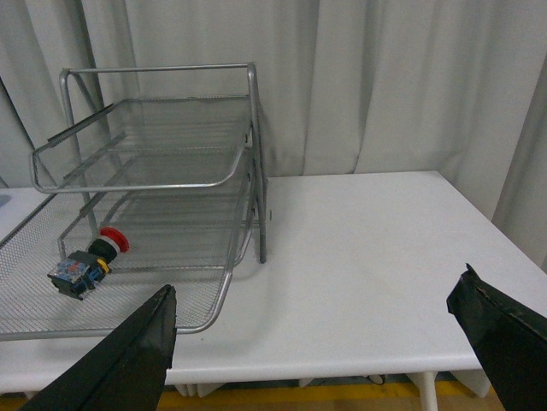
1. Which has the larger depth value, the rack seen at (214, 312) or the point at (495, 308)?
The rack seen at (214, 312) is more distant.
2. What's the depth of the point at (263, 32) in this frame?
The point at (263, 32) sits about 59.0 cm away.
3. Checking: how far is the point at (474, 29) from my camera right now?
Close to 59.1 cm.
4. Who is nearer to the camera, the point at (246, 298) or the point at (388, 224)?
The point at (246, 298) is nearer.
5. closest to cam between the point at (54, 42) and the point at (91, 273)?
The nearer one is the point at (91, 273).
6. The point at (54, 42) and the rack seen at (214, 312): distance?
Straight line: 57.3 cm.
